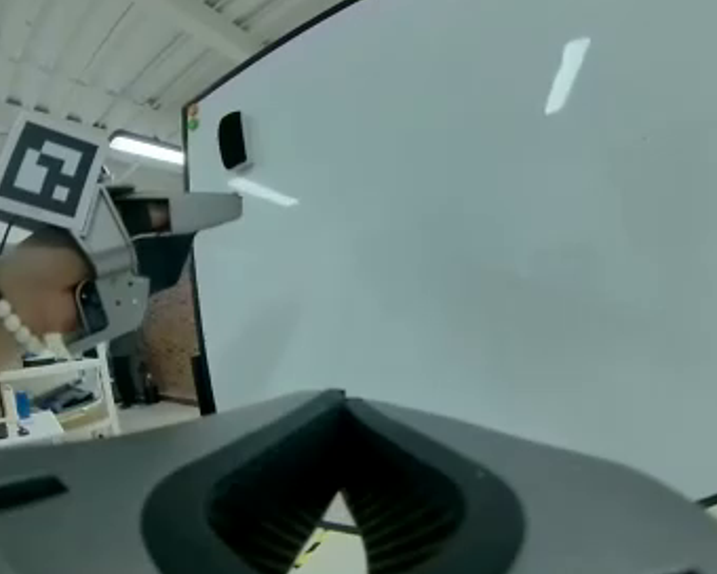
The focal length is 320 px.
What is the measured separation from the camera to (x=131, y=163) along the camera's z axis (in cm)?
241.7

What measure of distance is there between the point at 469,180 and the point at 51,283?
43.7 cm

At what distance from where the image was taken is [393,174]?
0.42m

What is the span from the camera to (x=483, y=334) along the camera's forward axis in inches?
15.40

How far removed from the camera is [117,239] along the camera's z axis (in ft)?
0.60

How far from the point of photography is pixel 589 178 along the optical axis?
1.055 ft

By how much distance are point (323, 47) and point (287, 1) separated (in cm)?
162.5

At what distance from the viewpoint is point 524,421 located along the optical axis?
376 millimetres

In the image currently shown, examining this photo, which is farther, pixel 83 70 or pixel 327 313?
pixel 83 70

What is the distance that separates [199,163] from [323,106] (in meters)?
0.32

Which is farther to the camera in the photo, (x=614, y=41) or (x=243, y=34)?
(x=243, y=34)

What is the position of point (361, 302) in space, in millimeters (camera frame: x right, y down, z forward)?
(5, 23, 458)

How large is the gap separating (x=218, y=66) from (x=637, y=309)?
254.6 centimetres

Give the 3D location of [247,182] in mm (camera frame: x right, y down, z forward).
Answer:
(-204, -187, 540)

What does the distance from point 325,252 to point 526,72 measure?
0.38 meters

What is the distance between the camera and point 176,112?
2.15 metres

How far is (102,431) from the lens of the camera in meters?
1.75

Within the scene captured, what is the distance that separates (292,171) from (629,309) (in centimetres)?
51.5

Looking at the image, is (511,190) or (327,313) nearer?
(511,190)

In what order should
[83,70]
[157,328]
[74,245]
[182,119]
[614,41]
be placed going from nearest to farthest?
1. [74,245]
2. [614,41]
3. [182,119]
4. [83,70]
5. [157,328]

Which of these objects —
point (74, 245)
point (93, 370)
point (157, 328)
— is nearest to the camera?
point (74, 245)

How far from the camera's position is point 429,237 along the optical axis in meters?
0.41

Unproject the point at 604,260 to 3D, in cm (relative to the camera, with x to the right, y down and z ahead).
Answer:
(28.8, -2.0, 32.5)
